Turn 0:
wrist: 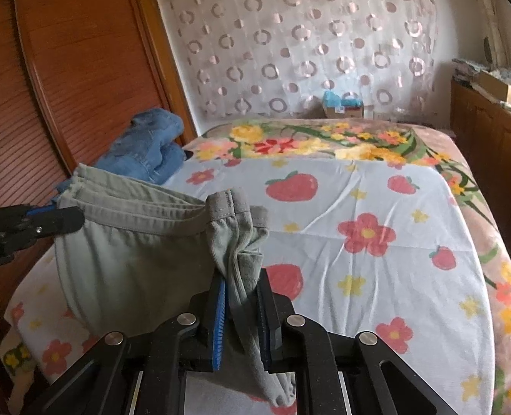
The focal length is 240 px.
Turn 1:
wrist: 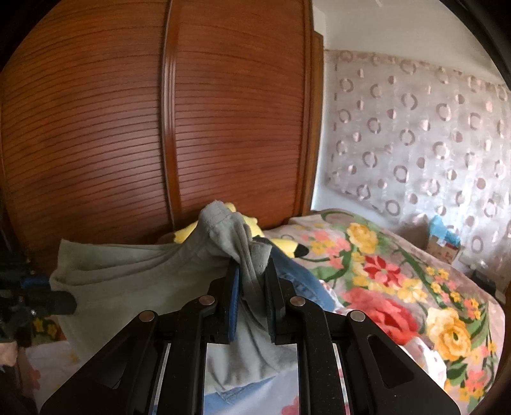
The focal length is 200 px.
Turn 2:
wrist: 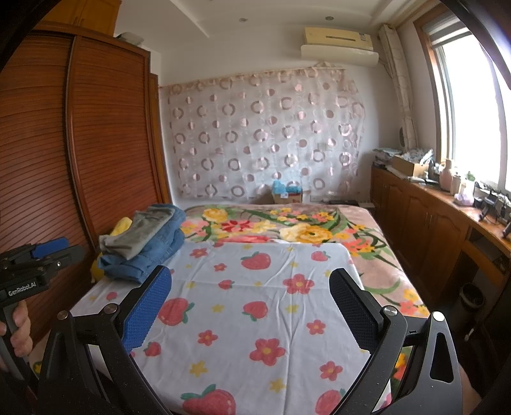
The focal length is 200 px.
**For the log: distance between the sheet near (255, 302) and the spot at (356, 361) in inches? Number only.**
9.1

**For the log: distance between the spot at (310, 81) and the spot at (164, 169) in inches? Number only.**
78.7

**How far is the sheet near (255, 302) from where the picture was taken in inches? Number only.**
14.6

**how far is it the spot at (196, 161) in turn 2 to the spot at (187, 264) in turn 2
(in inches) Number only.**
76.6

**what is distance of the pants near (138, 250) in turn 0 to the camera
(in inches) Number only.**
5.8

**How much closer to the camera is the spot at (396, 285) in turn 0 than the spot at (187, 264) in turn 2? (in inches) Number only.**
12.6

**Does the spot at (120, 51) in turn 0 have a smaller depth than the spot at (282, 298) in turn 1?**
no

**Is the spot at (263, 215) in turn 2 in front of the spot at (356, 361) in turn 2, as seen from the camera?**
no

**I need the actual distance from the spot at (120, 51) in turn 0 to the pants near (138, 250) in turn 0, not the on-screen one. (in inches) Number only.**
48.1

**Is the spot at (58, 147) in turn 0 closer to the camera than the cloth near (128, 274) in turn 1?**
no

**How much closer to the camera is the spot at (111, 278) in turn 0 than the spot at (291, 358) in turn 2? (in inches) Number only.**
4.0

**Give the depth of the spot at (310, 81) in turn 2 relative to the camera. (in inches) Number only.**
66.7

